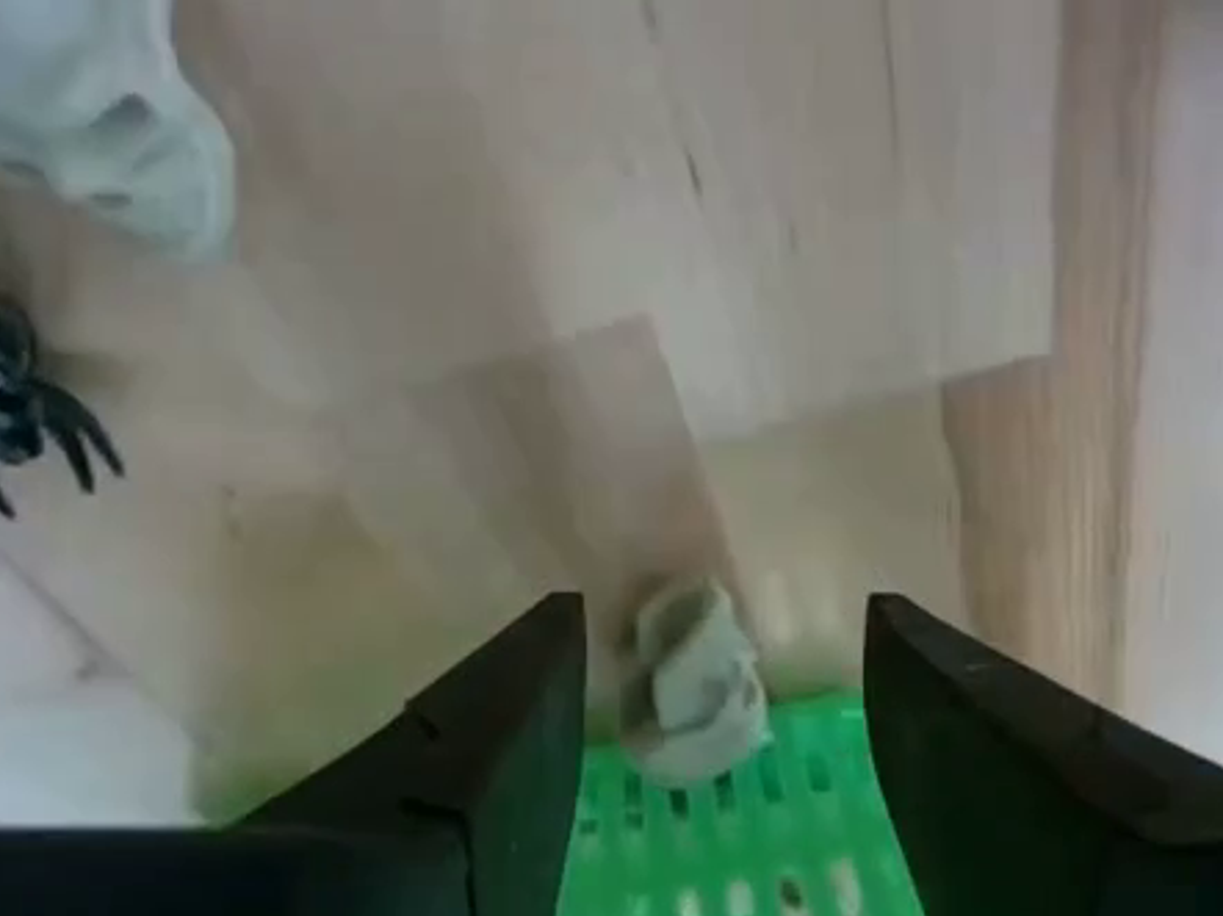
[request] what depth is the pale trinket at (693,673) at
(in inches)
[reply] 5.1 in
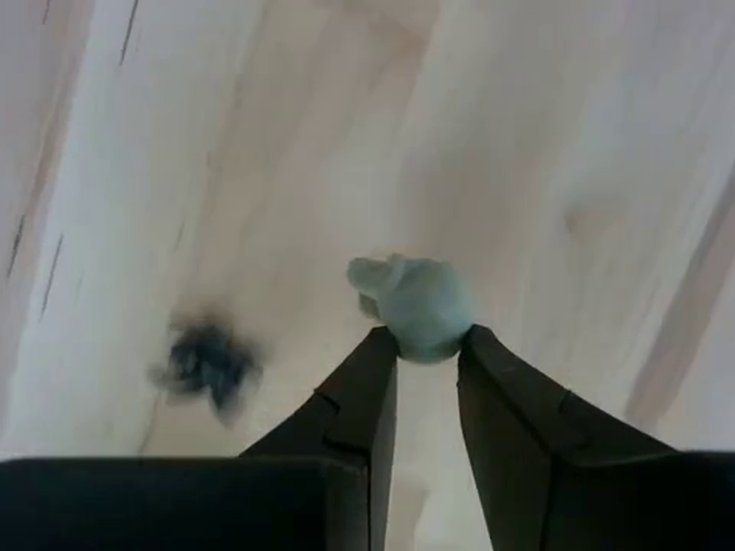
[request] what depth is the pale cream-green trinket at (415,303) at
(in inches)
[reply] 4.1 in
